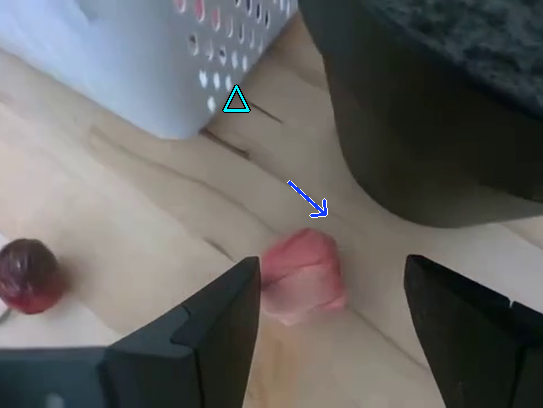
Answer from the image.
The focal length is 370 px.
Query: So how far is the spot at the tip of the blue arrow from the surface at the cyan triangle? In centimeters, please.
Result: 6.4 cm
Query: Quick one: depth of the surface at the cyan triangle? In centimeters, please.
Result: 16.0 cm
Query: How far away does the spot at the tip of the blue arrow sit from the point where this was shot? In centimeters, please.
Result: 14.0 cm
